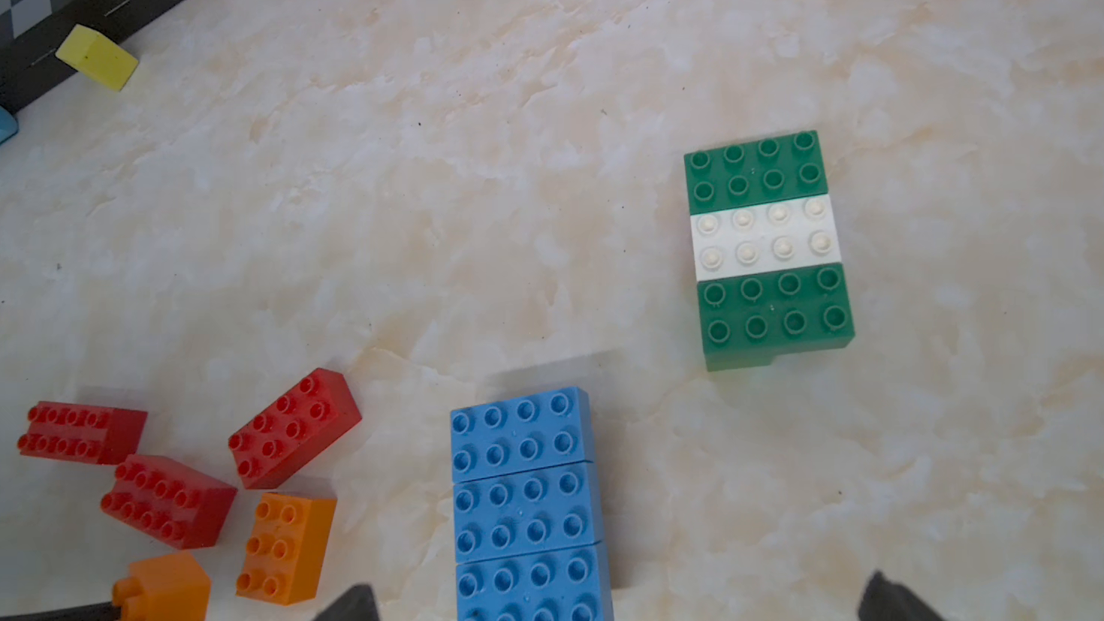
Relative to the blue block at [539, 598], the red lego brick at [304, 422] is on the left in the image.
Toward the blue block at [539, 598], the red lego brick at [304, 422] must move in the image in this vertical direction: down.
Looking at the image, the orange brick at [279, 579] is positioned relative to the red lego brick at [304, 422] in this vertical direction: down.
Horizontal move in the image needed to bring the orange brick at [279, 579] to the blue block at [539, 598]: right.
